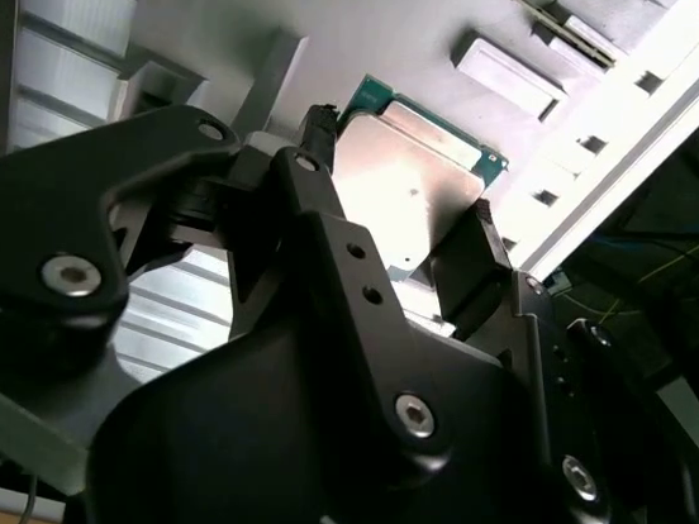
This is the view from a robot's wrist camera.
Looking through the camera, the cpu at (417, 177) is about 6 in away.
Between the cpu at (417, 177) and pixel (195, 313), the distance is 11 in.
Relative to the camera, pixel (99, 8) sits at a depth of 10 in.
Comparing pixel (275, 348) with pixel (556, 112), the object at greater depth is pixel (556, 112).
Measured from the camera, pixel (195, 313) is 15 in away.
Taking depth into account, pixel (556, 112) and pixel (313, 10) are 5 in apart.
